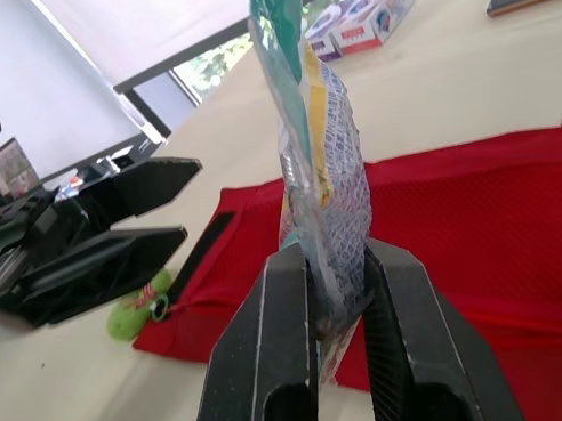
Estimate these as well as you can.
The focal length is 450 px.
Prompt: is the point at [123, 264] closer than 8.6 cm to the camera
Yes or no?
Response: No.

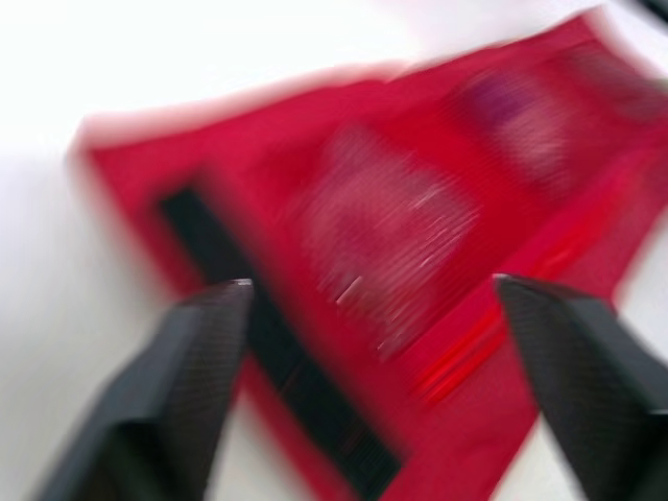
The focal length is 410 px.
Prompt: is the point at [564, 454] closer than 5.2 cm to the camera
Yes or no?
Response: No.

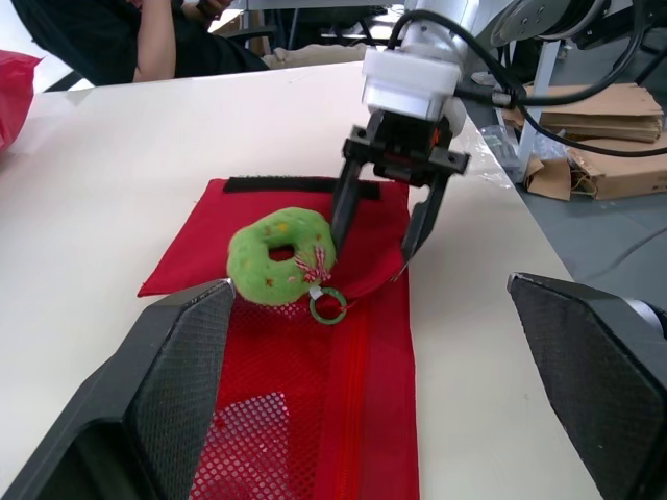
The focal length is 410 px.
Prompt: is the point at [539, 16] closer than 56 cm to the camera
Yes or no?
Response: Yes.

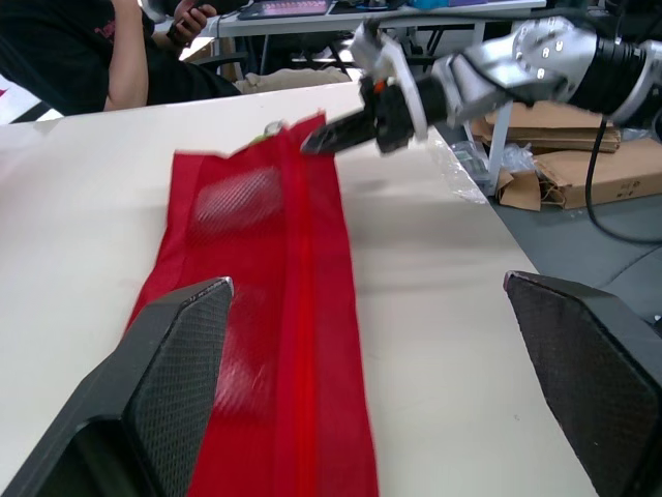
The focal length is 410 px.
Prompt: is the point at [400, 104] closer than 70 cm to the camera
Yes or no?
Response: Yes.

